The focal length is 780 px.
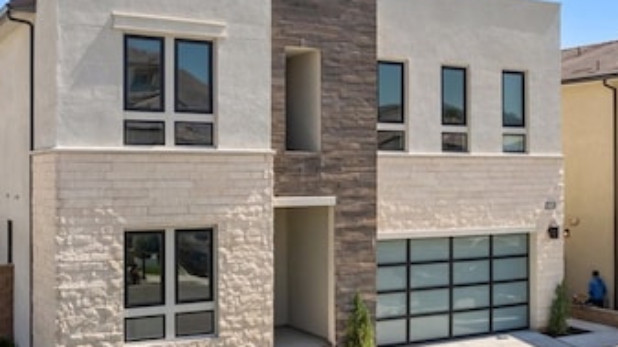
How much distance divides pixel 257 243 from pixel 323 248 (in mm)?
2056

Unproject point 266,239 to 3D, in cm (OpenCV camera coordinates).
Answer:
(-75, 119, 1408)

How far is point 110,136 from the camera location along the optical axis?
1288cm

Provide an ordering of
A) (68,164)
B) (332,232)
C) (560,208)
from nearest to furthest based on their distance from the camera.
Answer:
(68,164)
(332,232)
(560,208)

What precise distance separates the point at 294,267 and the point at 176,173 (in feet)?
15.0

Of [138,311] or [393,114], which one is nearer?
[138,311]

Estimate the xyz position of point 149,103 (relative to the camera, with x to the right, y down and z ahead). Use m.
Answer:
(-2.68, -1.17, 13.20)

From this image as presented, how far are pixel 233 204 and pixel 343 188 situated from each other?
101 inches

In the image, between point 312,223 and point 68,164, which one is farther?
point 312,223

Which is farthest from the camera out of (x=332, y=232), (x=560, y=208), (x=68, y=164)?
(x=560, y=208)

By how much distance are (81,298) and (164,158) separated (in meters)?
2.60

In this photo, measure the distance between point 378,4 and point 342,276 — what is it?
221 inches

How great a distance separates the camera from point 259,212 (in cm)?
1401

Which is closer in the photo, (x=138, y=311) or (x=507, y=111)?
(x=138, y=311)

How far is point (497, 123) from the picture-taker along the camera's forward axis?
17.3 meters

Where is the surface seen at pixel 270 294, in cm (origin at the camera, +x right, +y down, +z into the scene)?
(-69, 218, 1409)

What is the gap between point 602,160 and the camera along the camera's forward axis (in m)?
20.5

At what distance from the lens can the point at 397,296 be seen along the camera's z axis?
16427 millimetres

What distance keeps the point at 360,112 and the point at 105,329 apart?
631 cm

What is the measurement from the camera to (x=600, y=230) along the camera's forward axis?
66.9 feet

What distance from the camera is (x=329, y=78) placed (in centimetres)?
1510

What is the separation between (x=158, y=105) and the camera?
13.3 metres

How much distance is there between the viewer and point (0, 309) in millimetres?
15372
